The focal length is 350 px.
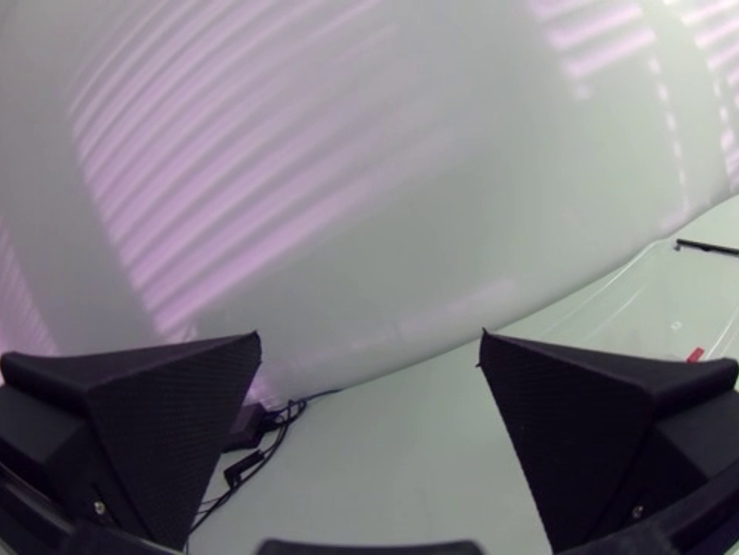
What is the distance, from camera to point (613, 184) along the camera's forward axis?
602mm

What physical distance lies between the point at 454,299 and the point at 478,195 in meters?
0.222

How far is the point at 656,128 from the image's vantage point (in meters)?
0.544

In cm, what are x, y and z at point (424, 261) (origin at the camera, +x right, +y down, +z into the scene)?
(11.0, -3.2, 69.8)

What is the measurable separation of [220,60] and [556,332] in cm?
89.0

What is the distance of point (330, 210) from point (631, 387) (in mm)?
670

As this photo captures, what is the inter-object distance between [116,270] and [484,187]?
95.8 cm

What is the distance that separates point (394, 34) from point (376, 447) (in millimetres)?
771

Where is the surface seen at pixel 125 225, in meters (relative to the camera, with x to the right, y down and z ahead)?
(-0.638, -0.123, 0.745)

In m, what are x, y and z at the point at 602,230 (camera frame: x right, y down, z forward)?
(0.511, -0.093, 0.637)

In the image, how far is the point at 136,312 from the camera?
824 millimetres

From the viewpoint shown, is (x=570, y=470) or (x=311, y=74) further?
(x=311, y=74)

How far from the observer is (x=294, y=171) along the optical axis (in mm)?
666

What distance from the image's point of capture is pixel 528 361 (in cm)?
7.8

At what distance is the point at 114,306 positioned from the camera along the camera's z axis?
0.829 meters

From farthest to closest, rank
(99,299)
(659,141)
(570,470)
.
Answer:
(99,299), (659,141), (570,470)

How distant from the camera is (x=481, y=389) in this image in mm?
577

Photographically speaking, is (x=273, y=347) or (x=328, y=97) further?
(x=273, y=347)

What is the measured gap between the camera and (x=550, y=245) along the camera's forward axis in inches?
26.02

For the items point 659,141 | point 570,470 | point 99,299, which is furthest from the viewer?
point 99,299

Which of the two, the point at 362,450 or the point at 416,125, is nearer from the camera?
the point at 362,450

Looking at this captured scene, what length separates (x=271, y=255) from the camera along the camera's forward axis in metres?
0.727

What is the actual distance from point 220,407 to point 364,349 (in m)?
0.709
